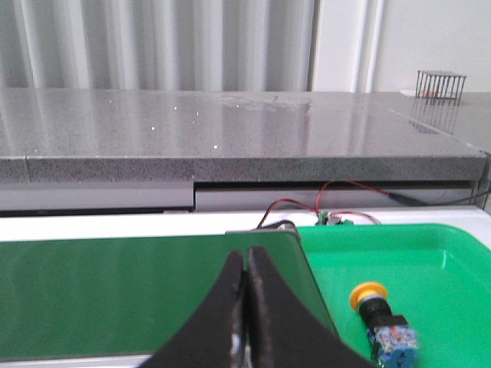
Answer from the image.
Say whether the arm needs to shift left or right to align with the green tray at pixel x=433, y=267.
Right
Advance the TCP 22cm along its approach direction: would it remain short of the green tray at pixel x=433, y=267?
Yes
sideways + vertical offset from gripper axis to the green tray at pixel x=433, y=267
Right 22.5cm, down 19.6cm
